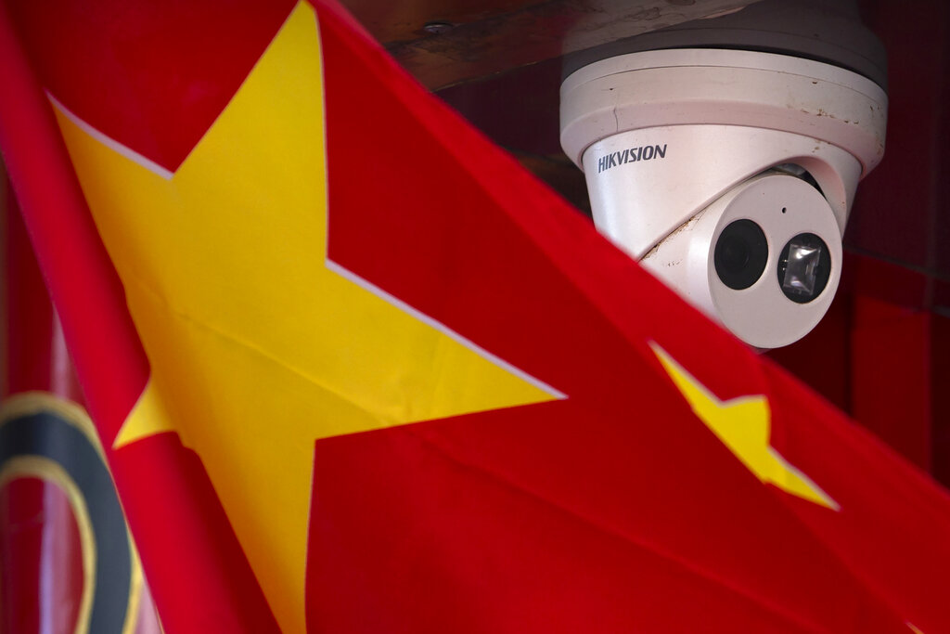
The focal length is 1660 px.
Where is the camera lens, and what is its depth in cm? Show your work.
Pixel: (803, 267)
Endpoints: (798, 303), (810, 233)
Size in pixels = √((810 - 798)² + (303 - 233)²) = 71 px
True size ≈ 2.8 cm
Depth = focal length · true size / size in pixels = 1660 · 2.8 / 71 = 65.5 cm
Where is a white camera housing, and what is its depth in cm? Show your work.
Pixel: (725, 174)
Endpoints: (569, 77), (840, 242)
Size in pixels = √((840 - 569)² + (242 - 77)²) = 317 px
True size ≈ 12.3 cm
Depth = focal length · true size / size in pixels = 1660 · 12.3 / 317 = 64.4 cm
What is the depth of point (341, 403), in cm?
49.8
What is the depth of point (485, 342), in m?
0.513
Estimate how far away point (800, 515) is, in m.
0.527
